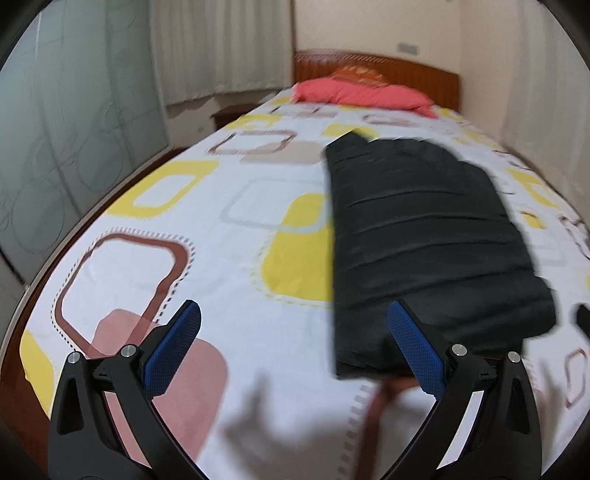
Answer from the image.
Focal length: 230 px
Input: Check the photo: how much farther is pixel (140, 105) than pixel (391, 262)?
Output: 4.3 ft.
Input: Check the photo: how much farther is pixel (151, 118) than pixel (110, 314)?
Output: 4.9 ft.
Input: Check the photo: how much farther is pixel (191, 113) than pixel (233, 65)?
Output: 1.5 ft.
Input: How far from the camera would you say pixel (231, 58) is?
Output: 4.4 ft.
Input: how far away is pixel (110, 314) from pixel (191, 113)
Output: 7.5 ft.
